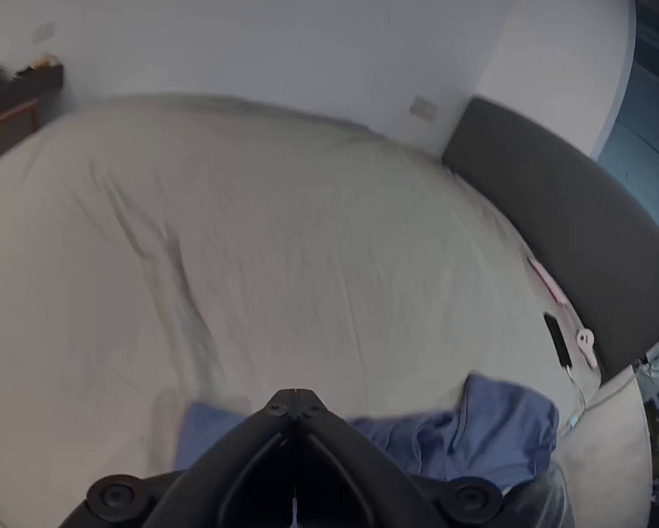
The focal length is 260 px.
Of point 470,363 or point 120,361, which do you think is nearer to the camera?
point 120,361

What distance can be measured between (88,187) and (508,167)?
1.525 m

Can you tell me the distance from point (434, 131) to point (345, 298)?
149.7 centimetres

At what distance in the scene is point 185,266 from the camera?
261 millimetres

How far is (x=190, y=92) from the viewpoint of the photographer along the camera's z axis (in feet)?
3.098

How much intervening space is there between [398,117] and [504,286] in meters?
1.174

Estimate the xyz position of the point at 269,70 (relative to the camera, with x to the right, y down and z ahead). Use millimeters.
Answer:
(-253, -934, 980)

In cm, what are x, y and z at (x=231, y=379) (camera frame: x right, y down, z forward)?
(-8.3, 10.0, 19.3)

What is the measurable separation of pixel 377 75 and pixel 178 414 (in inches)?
58.74

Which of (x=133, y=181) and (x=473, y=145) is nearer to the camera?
(x=133, y=181)

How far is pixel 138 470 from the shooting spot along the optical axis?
0.108 metres

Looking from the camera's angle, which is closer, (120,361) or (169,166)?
(120,361)

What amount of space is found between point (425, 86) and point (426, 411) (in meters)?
1.537

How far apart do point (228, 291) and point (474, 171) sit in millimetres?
1439

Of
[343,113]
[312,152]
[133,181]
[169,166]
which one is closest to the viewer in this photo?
[133,181]

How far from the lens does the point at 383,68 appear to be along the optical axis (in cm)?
106.5

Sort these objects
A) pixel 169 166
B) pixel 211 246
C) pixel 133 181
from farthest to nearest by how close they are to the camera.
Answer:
pixel 169 166 → pixel 133 181 → pixel 211 246

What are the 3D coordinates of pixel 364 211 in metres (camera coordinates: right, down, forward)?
(0.070, -0.101, 0.487)

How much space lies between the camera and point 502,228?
0.792m

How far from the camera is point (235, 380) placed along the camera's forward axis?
0.636ft

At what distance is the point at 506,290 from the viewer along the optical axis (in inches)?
19.01

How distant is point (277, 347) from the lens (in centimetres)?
23.3

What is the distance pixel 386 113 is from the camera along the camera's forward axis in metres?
1.250
